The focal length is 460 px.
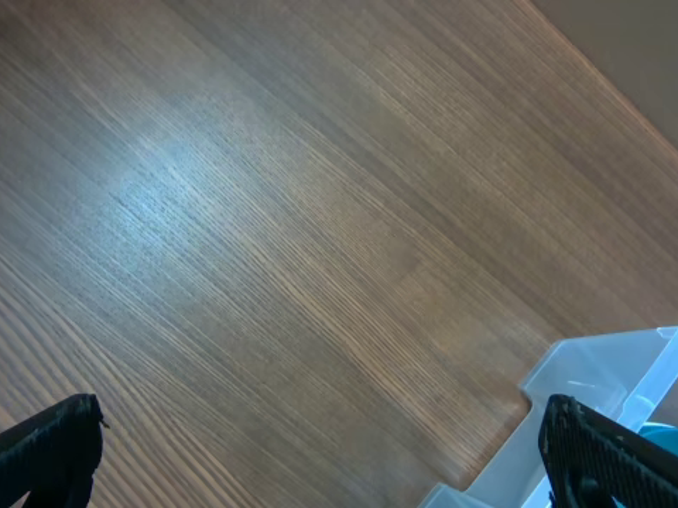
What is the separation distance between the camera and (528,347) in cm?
39.6

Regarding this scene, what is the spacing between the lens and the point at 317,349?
35.6cm

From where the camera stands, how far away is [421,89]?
41.5 cm

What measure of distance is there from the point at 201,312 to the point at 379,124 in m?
0.22

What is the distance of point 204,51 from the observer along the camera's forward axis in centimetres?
37.6

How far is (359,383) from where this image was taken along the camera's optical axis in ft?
1.18

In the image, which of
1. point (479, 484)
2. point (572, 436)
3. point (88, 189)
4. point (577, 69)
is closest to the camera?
point (572, 436)

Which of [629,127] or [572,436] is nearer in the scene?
[572,436]

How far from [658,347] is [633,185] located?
0.23m

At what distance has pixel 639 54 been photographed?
1.562 ft

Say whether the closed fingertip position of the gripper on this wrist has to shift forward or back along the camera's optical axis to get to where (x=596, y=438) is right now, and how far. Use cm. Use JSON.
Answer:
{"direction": "back", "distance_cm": 1.7}

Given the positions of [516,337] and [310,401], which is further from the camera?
[516,337]

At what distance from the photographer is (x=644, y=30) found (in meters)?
0.48

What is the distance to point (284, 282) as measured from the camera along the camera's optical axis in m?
0.36

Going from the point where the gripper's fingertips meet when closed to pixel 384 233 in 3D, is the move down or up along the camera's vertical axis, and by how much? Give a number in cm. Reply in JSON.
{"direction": "up", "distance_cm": 5.1}

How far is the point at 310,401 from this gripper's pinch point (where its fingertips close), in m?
0.27

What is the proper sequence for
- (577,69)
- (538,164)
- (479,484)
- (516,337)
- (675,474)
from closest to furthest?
(675,474)
(479,484)
(516,337)
(538,164)
(577,69)

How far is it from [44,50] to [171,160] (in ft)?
0.43

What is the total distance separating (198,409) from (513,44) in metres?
0.43

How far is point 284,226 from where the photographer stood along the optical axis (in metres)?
0.37

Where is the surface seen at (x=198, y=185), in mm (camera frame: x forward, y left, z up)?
(357, 111, 54)

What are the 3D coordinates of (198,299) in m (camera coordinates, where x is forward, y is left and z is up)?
(0.343, 0.106, -0.035)

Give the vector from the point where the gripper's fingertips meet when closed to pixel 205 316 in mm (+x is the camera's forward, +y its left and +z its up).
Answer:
(247, 97, -13)

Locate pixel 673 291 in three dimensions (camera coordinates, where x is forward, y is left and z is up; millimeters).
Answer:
(438, -314, -35)

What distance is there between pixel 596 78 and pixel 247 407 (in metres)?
0.45

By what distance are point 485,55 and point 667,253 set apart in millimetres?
256

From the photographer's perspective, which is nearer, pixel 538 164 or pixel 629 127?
pixel 538 164
